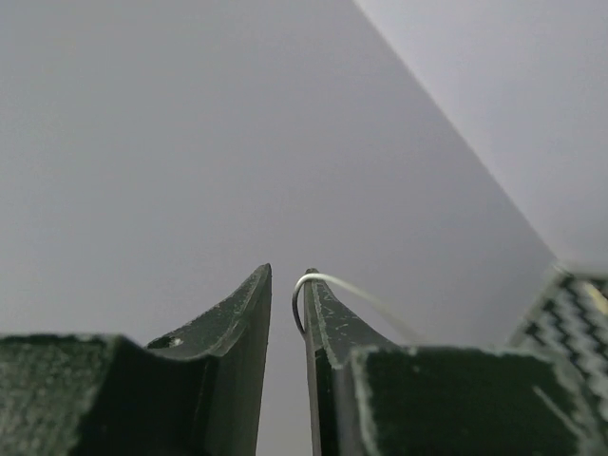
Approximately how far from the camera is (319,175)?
2.458 feet

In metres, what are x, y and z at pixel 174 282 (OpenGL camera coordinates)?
(-0.226, -0.092, -0.653)

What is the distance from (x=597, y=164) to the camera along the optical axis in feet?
2.34

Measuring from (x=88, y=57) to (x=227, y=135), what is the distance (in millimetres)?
253

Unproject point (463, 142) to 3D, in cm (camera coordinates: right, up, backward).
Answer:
(38.0, 20.7, -87.7)

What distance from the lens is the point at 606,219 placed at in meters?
0.78

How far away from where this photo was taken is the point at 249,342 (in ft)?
0.28

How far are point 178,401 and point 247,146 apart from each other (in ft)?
2.23

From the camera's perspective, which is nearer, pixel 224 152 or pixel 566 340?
pixel 224 152

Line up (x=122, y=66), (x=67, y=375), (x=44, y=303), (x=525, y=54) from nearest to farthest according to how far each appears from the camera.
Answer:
(x=67, y=375) → (x=44, y=303) → (x=122, y=66) → (x=525, y=54)

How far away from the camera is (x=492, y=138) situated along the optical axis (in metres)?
0.85

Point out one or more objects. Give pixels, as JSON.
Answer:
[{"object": "white cable", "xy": [351, 287]}]

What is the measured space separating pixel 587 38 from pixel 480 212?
1.293 feet

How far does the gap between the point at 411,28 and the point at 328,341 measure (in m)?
0.89

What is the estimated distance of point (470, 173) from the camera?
88.0 cm

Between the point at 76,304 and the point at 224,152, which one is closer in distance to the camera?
the point at 76,304

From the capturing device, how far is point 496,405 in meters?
0.03

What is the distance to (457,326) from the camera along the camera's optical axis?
84.0cm
